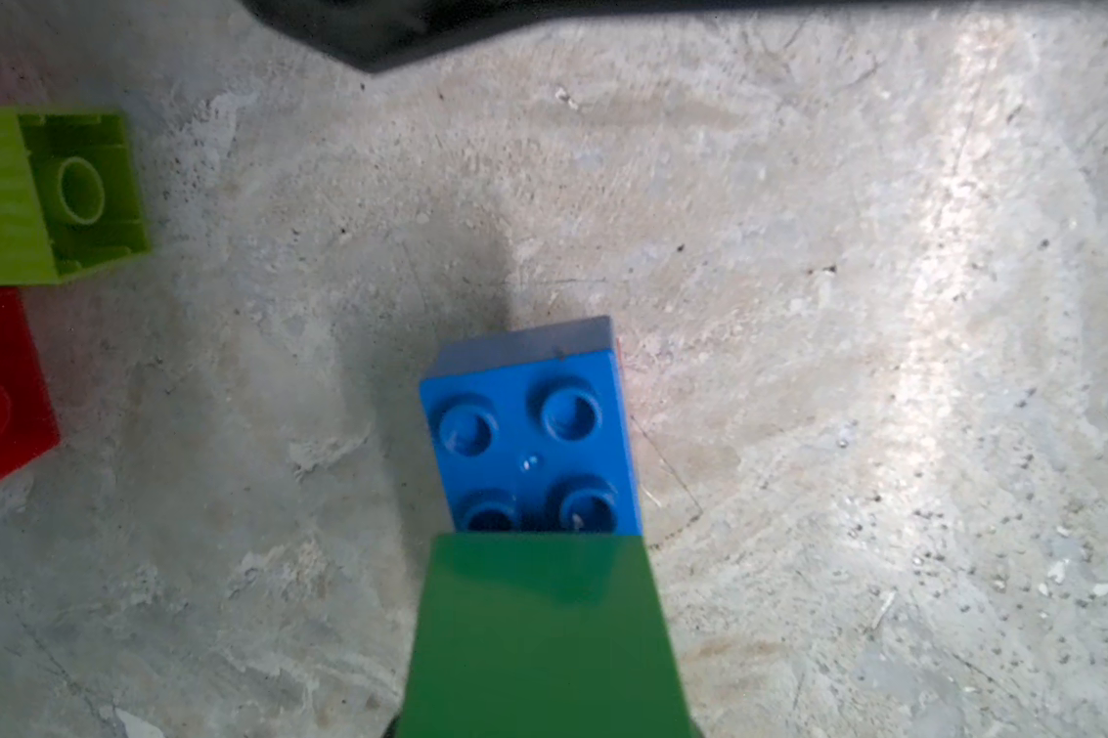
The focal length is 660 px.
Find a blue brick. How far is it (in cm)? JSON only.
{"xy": [529, 444], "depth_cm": 10.6}
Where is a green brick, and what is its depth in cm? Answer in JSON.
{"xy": [545, 677], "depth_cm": 7.3}
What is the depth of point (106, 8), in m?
0.145
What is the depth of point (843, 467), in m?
0.166
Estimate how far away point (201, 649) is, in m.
0.203
